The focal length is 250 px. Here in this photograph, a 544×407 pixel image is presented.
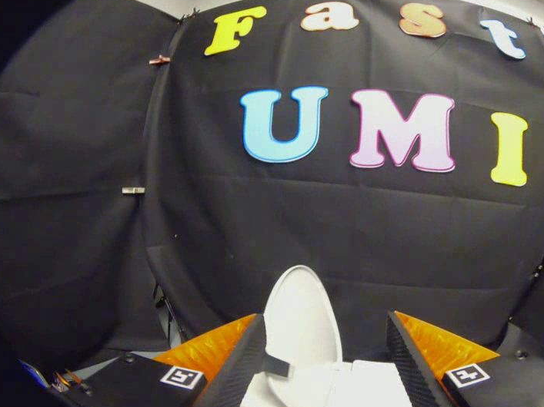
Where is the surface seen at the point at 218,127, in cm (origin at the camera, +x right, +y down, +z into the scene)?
(-24.3, -36.8, 101.0)

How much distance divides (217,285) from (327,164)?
85.6cm

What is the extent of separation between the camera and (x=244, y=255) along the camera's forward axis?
1.076 metres

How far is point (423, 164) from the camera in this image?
2.385 feet

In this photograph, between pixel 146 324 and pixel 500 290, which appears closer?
pixel 500 290

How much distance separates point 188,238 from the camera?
3.864 ft

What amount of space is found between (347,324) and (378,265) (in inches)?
15.02

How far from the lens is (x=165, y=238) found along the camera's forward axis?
1222mm

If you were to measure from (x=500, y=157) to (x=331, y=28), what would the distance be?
901mm

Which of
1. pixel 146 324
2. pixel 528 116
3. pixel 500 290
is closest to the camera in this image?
pixel 528 116

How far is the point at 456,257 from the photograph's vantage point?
721 mm

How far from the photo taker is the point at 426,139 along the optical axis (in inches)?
27.78

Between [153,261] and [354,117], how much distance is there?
124.9cm

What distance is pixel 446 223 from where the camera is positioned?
723 millimetres

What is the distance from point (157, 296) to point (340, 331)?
1.230 metres

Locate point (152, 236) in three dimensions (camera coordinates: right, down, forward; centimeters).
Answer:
(-64.8, 19.4, 120.0)

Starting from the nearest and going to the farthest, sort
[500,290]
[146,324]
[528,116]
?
[528,116] < [500,290] < [146,324]

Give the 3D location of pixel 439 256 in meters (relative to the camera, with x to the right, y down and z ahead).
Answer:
(0.613, 0.230, 0.749)

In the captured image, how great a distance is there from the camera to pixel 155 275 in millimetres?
1226

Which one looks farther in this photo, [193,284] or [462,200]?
[193,284]

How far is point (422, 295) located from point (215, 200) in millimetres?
991

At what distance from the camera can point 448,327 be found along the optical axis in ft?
2.514

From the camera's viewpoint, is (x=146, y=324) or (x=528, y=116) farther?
(x=146, y=324)
